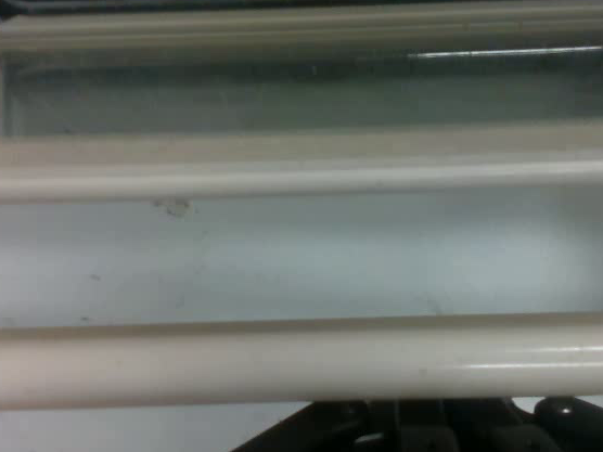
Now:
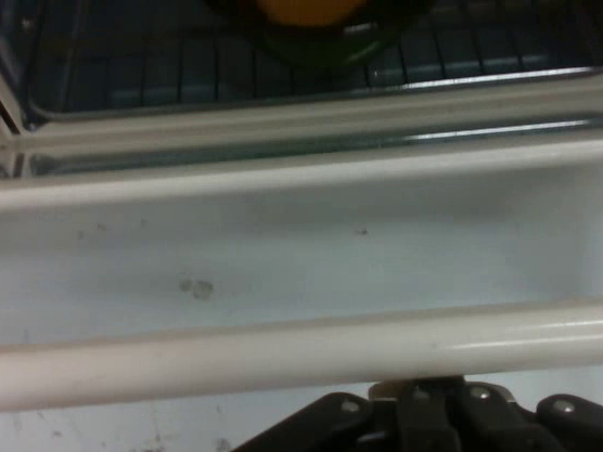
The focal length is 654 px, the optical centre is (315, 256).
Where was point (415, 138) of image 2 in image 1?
[423, 47]
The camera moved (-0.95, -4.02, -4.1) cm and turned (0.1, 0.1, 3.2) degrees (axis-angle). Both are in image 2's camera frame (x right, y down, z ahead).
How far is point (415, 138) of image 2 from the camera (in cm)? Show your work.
Match in image 1: (423, 47)
Lens distortion: small
Corrected for the turn = (423, 47) rotated by (-0.1, -0.1, -3.2) degrees = (410, 43)
Shift in y = 43 - 138 = -95 px
Pixels from centre = 43 - 256 = -213 px
Depth = (focal length * move down - pixels from centre * move ahead) / shift = (654 * (-4.02) - (-213) * (-4.1)) / (-95) = (-2629.08 - 873.3) / (-95) = -3502.38 / (-95) = 36.9 cm
